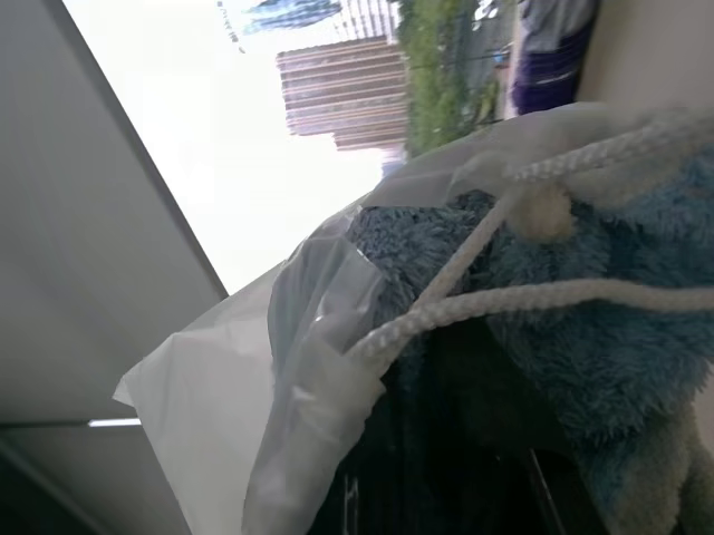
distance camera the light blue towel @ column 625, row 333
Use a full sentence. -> The camera sees the light blue towel @ column 625, row 333 at a depth of 74 mm.
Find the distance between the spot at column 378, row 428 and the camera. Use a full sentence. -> In camera coordinates, the spot at column 378, row 428 has a depth of 64 mm.
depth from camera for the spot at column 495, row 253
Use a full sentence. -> The range from the camera to the spot at column 495, row 253 is 78 mm.
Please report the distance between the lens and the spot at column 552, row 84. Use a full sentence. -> The estimated depth of the spot at column 552, row 84 from the camera is 342 mm.
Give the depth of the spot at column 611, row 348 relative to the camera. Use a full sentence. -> In this image, the depth of the spot at column 611, row 348 is roughly 75 mm.
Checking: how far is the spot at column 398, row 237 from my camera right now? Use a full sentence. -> In this image, the depth of the spot at column 398, row 237 is roughly 81 mm.
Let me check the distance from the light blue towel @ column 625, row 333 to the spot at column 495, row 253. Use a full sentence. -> distance from the light blue towel @ column 625, row 333 to the spot at column 495, row 253 is roughly 25 mm
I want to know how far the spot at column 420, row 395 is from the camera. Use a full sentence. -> The distance from the camera to the spot at column 420, row 395 is 68 mm.
